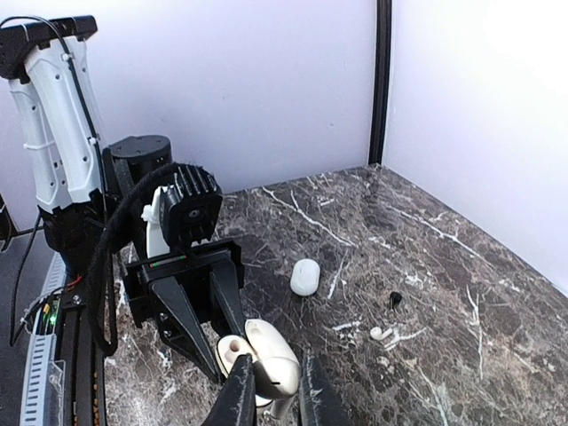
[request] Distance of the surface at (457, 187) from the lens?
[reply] It's roughly 61.7cm from the lens.
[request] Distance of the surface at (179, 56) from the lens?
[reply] It's roughly 55.4cm from the lens.
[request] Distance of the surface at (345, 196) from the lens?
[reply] It's roughly 66.3cm from the lens.
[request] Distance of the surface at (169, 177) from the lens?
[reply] It's roughly 17.4cm from the lens.
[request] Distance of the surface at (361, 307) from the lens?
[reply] It's roughly 39.8cm from the lens.
